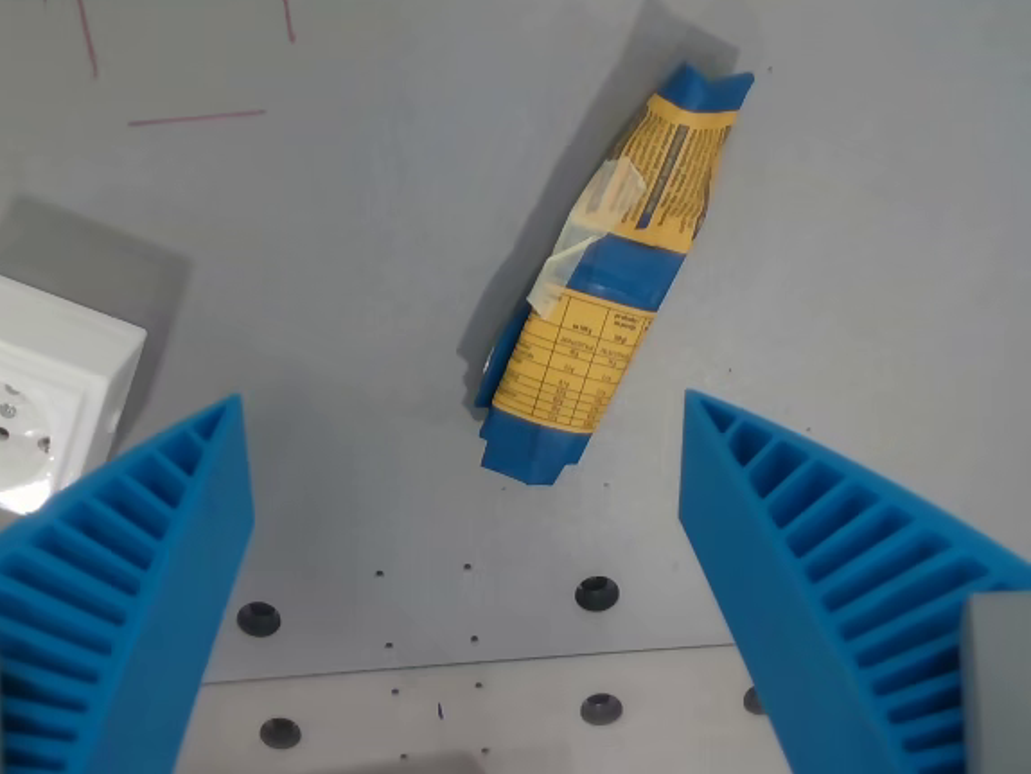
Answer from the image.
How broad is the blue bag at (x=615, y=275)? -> 41 mm
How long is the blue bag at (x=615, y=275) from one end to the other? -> 147 mm
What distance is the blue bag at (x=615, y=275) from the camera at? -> 362 mm
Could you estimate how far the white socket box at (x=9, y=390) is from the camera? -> 366 mm
